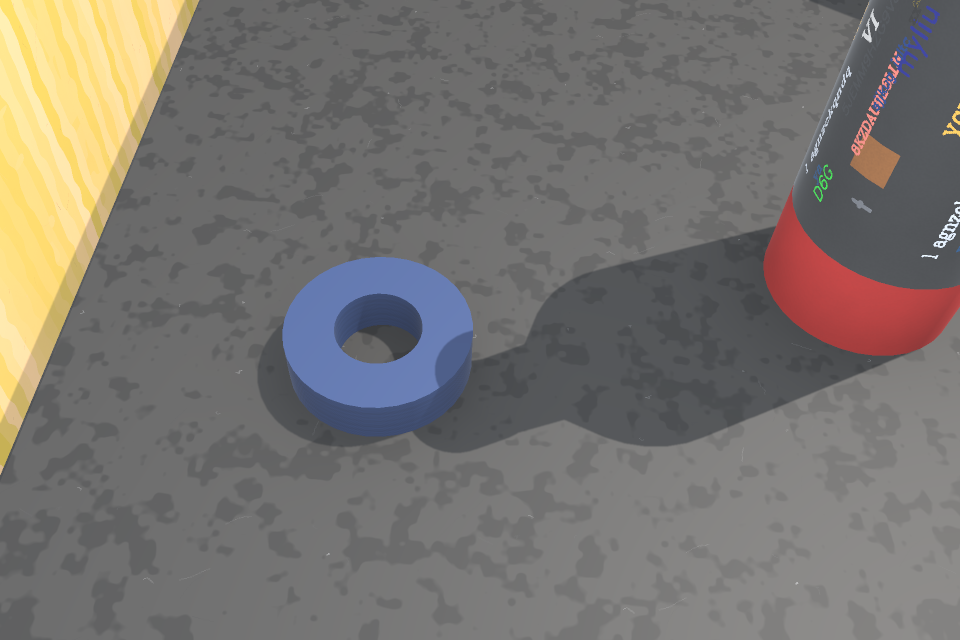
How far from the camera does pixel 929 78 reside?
0.269m

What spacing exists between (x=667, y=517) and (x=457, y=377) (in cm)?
8.6

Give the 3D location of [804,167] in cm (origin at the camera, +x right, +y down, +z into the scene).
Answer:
(12.0, -5.6, 34.0)

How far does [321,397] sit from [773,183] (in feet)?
0.752

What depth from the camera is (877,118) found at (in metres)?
0.290

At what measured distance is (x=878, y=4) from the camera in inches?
11.06

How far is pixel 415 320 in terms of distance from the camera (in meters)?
0.344

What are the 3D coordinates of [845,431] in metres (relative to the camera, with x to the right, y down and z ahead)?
(0.133, 0.041, 0.334)

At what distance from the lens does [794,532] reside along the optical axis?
1.014 ft

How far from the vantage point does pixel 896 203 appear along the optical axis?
30.1 centimetres

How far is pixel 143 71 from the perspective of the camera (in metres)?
0.786

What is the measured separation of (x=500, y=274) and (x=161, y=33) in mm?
585

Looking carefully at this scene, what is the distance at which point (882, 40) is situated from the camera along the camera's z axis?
0.916 ft

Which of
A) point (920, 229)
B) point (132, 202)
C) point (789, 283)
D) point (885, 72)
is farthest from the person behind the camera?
point (132, 202)

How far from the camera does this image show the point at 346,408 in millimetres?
313

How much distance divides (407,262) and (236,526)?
115 millimetres

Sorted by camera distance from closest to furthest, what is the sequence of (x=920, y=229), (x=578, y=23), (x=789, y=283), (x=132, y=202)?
1. (x=920, y=229)
2. (x=789, y=283)
3. (x=132, y=202)
4. (x=578, y=23)

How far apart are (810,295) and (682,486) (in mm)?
93

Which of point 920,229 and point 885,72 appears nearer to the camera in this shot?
point 885,72

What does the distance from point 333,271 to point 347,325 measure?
2.1cm

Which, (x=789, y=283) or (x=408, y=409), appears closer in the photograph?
(x=408, y=409)

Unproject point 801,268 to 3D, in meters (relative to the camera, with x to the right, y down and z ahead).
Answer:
(0.122, -0.020, 0.349)
